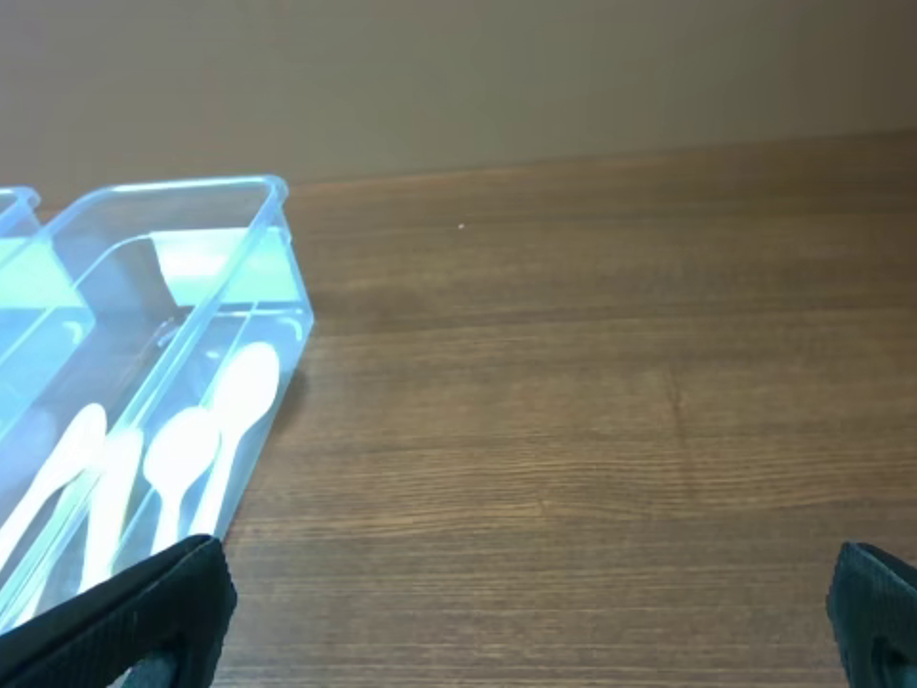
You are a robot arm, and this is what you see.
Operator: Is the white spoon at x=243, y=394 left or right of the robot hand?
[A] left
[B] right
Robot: A
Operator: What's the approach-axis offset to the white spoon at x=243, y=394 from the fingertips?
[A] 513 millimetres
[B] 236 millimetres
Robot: B
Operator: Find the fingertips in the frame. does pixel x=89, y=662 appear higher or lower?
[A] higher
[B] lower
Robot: B
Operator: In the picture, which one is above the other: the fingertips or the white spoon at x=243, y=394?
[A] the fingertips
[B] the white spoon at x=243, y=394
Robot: B
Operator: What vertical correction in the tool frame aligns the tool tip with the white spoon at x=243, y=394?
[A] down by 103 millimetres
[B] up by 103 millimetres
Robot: A
